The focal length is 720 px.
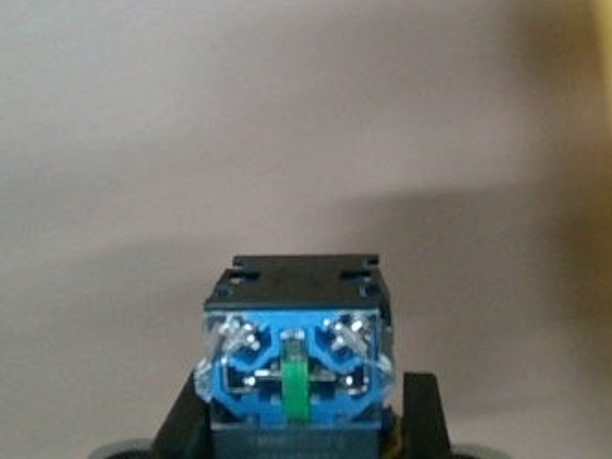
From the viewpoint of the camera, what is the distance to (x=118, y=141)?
0.722 feet

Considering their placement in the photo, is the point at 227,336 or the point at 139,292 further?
the point at 139,292

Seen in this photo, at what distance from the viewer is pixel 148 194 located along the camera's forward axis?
8.87 inches

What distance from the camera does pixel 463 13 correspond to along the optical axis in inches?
7.80

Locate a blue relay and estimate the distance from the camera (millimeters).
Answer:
(294, 393), 139 millimeters

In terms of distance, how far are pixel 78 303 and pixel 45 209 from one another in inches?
1.29

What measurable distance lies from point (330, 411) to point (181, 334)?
110 mm

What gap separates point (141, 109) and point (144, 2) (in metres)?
0.03

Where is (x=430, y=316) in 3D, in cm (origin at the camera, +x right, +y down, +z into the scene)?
(4.0, 2.8, 23.2)

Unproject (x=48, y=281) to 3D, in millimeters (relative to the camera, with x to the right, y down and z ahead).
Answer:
(-82, 16, 238)

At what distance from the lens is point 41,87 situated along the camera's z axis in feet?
0.71

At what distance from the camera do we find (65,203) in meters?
0.23

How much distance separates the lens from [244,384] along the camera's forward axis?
0.14 meters

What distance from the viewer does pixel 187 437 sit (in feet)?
0.44

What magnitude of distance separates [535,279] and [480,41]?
0.256 feet

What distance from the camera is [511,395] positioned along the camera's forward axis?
23.9 centimetres

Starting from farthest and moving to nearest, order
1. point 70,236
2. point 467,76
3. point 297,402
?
point 70,236
point 467,76
point 297,402

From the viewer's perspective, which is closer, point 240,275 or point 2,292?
point 240,275
